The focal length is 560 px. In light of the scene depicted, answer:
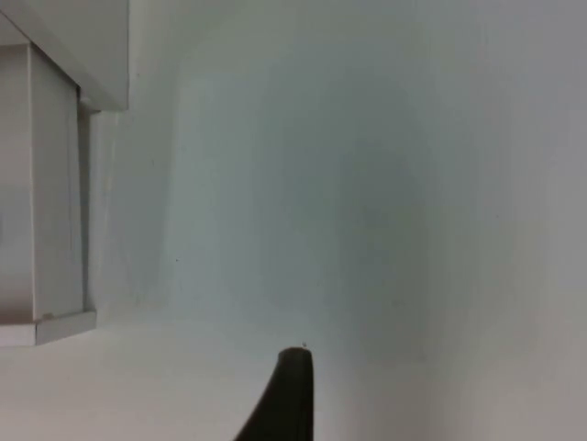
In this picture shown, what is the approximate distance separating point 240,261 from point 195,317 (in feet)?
0.15

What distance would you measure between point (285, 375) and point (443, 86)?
32.2 centimetres

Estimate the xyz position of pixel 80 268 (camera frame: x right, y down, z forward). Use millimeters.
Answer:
(-138, 21, 367)

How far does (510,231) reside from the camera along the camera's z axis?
356mm

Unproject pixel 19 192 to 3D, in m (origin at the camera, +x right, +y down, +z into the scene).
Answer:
(-0.188, -0.030, 0.389)

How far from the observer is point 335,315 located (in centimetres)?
35.4

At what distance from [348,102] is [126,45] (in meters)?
0.16

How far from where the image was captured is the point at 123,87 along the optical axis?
389 millimetres

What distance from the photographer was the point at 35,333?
0.29 m

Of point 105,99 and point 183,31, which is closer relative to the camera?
point 105,99

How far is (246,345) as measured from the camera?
1.164 ft

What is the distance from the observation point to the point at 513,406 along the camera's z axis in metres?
0.34

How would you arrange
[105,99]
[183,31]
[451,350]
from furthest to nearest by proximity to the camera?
[183,31] > [105,99] > [451,350]

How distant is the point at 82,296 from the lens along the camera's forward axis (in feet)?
1.20

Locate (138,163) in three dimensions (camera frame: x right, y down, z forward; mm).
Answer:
(-106, -51, 386)

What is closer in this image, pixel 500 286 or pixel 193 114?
pixel 500 286

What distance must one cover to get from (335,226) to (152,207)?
124 millimetres

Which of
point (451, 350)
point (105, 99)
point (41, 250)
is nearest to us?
point (41, 250)

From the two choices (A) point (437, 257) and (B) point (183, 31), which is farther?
(B) point (183, 31)

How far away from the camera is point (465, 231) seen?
35.9cm

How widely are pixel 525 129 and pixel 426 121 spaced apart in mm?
63

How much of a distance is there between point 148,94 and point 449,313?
25.3cm

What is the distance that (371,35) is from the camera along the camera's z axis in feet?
1.28
